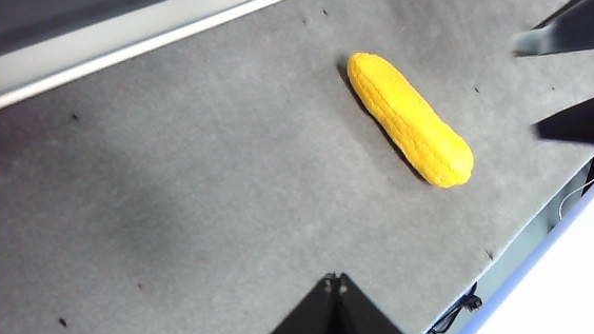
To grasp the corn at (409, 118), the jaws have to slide right.
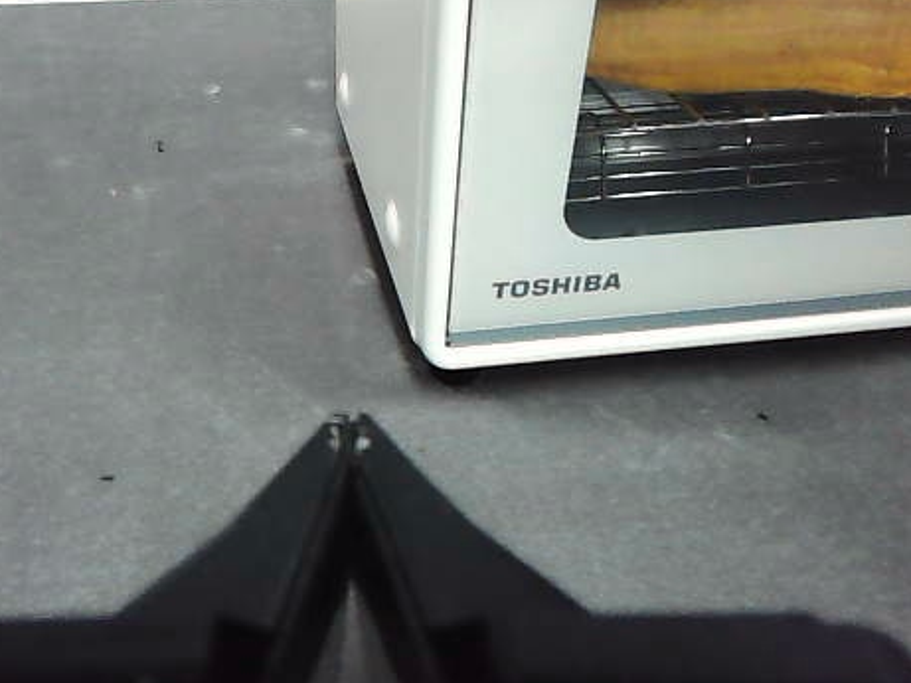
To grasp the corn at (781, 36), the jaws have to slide right.
